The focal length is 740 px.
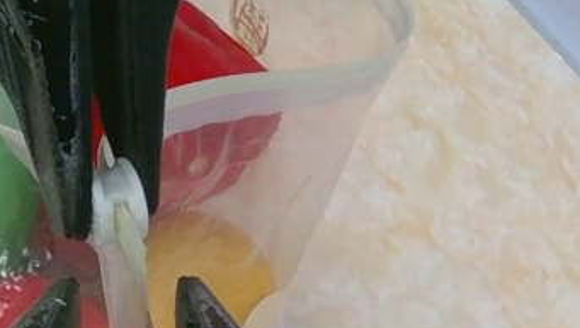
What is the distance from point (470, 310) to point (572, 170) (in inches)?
5.90

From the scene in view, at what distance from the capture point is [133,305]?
0.443ft

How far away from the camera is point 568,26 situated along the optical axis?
0.641 m

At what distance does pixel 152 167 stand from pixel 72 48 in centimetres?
3.2

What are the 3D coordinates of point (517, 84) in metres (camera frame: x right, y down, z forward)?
(0.161, -0.058, 0.579)

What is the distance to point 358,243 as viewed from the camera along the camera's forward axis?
1.493 ft

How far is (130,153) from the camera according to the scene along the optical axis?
12.9 centimetres

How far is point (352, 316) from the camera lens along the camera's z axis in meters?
0.429

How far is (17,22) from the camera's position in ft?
0.338

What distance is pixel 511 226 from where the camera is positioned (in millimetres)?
507

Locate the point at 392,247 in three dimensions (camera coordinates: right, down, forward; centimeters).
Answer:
(5.9, 5.1, 46.3)

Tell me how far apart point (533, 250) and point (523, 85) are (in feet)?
0.448

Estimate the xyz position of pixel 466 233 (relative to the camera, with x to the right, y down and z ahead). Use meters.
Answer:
(0.108, 0.044, 0.490)

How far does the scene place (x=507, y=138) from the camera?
54.7 cm

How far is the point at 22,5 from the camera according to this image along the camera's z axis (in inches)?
3.94
